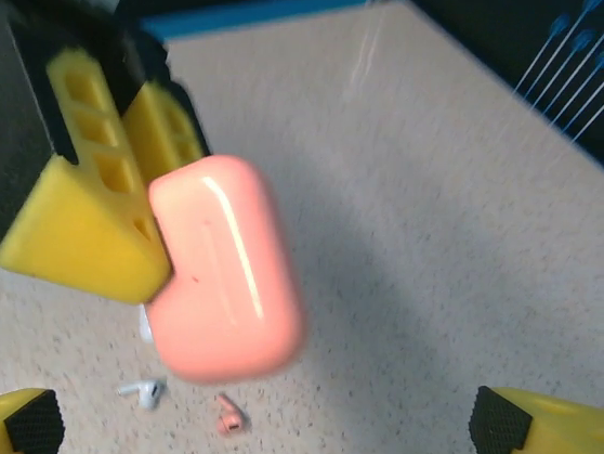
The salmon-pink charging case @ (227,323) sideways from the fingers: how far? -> Left: 9 mm.
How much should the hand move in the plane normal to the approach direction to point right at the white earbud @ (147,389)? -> Left: 87 mm; down: 165 mm.
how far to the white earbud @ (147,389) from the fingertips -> ~256 mm.
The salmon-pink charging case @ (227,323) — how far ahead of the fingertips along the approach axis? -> ~17 mm.
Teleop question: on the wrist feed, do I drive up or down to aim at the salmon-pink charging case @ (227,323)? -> Up.
